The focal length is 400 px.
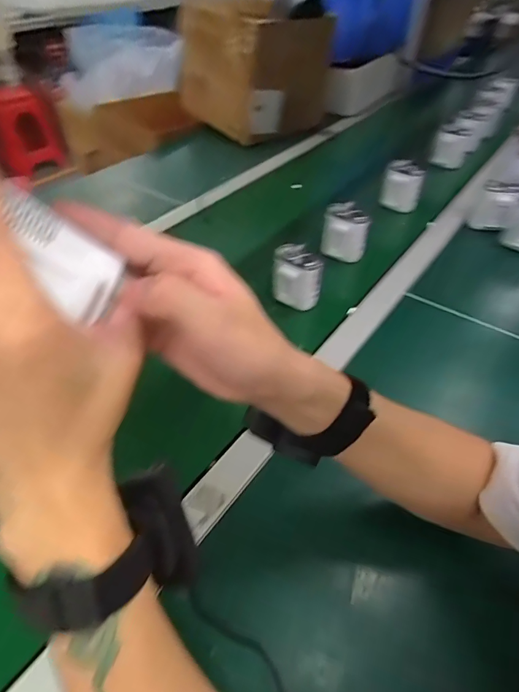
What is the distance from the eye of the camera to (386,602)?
0.368 metres

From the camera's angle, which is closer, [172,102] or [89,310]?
[89,310]

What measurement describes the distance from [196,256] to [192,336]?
0.147 ft

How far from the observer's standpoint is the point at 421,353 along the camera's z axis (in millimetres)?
638

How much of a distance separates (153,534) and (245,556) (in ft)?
0.702

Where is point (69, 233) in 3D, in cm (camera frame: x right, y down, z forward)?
(-9.6, -5.6, 19.9)

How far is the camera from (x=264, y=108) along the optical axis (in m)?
1.041

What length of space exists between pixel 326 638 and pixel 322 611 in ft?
0.066

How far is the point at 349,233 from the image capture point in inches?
26.60

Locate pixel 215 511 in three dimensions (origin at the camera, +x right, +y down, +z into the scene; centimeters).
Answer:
(-4.4, 16.5, 39.9)

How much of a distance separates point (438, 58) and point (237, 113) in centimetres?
122.6

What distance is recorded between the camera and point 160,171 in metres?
1.060

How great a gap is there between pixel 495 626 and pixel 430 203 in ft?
3.265

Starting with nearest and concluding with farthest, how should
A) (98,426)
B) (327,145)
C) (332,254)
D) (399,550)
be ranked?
(98,426)
(399,550)
(332,254)
(327,145)

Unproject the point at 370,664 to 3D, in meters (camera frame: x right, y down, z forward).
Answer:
(0.092, 0.266, 0.338)

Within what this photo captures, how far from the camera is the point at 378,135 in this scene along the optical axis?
1.168m

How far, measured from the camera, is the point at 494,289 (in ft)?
2.432

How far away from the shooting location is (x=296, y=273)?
22.84 inches

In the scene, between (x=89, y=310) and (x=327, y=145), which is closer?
(x=89, y=310)

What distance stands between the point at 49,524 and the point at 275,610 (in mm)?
272

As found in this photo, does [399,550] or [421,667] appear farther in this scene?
[399,550]

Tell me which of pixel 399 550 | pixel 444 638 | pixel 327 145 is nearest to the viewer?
pixel 444 638

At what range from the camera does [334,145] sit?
112.6 cm
